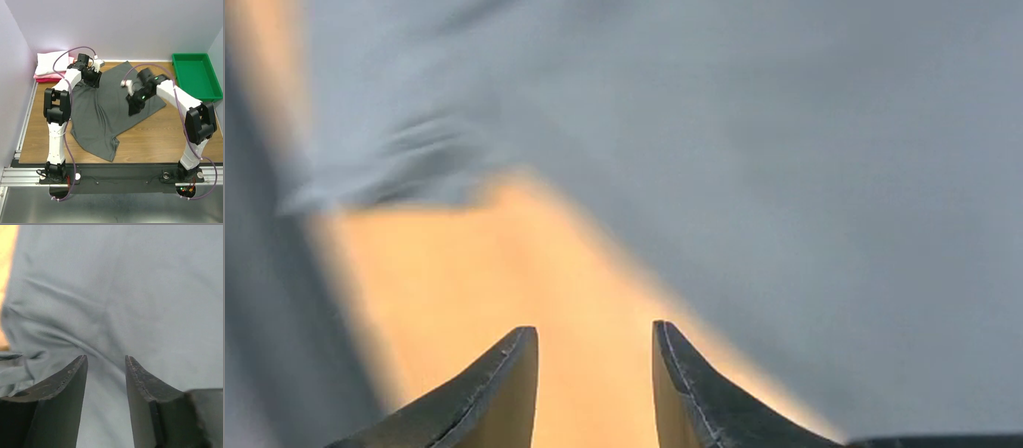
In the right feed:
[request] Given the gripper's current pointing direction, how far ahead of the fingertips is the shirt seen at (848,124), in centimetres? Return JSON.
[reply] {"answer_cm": 9.1}
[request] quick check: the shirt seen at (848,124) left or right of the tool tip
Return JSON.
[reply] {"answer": "right"}
